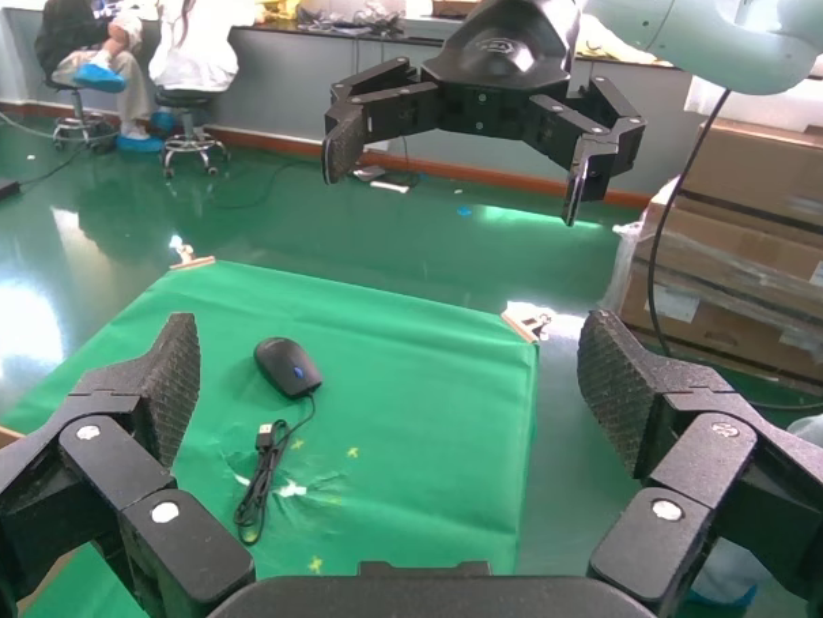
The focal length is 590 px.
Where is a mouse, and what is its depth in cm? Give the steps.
Location: (286, 365)
Endpoints: (262, 340), (313, 391)
Apparent size = sqrt((313 - 262)^2 + (391 - 340)^2) = 72 px
True size: about 9.2 cm
Depth = focal length * true size / apparent size = 590 * 9.2 / 72 = 75.4 cm
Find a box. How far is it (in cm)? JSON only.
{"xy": [822, 189], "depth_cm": 152.8}
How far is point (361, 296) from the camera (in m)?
0.926
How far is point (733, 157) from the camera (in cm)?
159.7
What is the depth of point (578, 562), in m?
1.405
